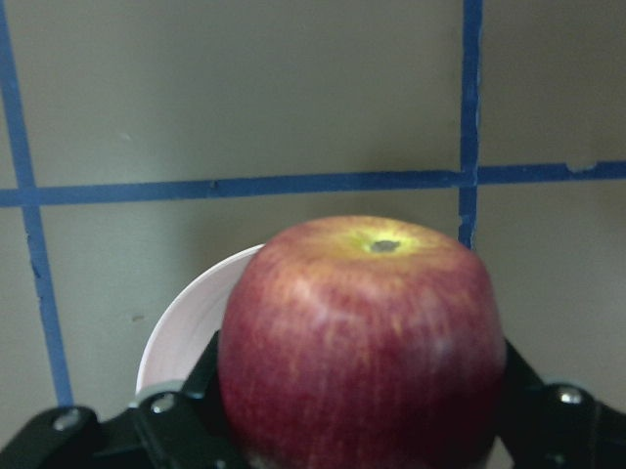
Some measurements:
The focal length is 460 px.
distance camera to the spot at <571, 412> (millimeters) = 98
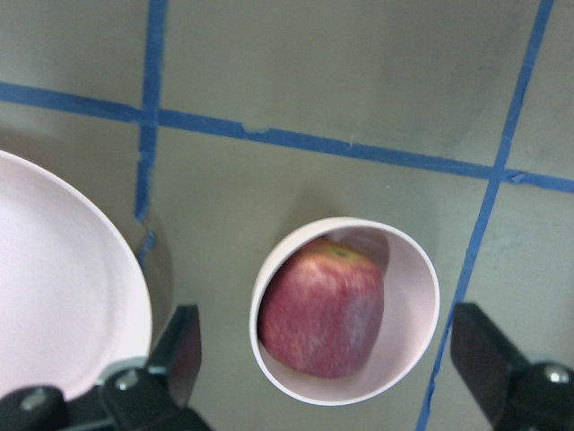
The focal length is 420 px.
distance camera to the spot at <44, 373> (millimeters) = 267
